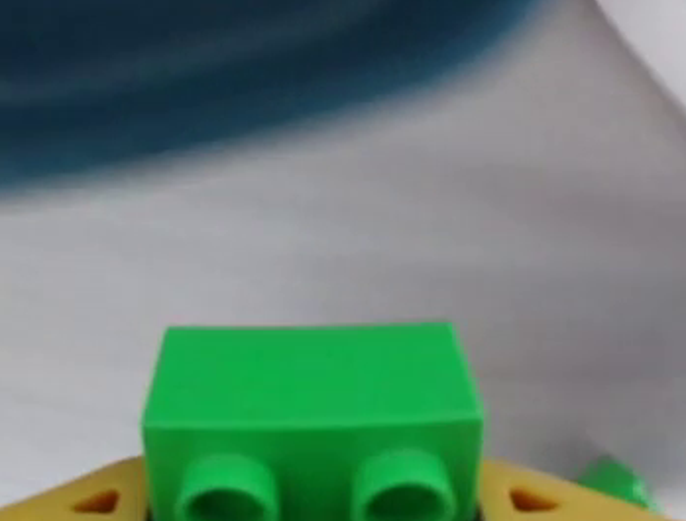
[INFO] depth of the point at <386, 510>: 7.5 cm
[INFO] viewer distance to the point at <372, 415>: 7.2 cm
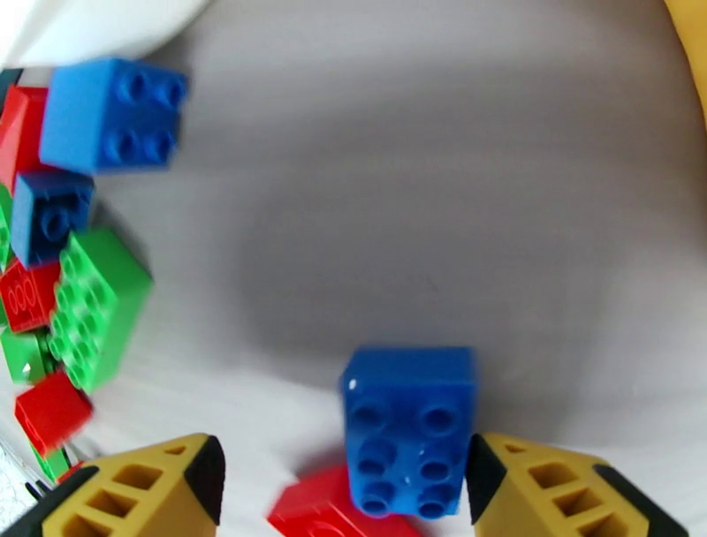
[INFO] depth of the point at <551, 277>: 8.0 cm
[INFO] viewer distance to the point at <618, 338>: 7.8 cm
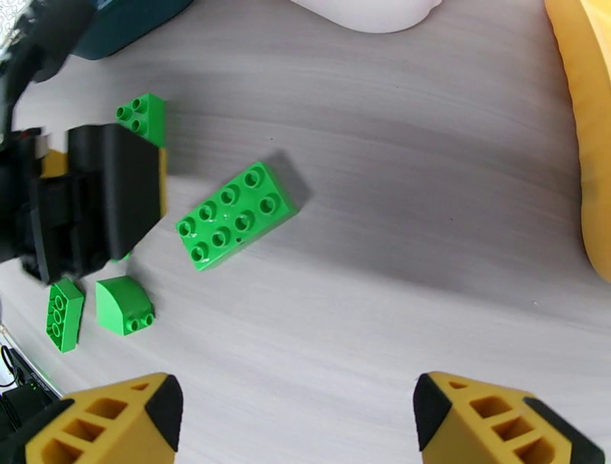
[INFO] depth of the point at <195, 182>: 19.1 cm
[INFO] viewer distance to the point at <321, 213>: 17.2 cm
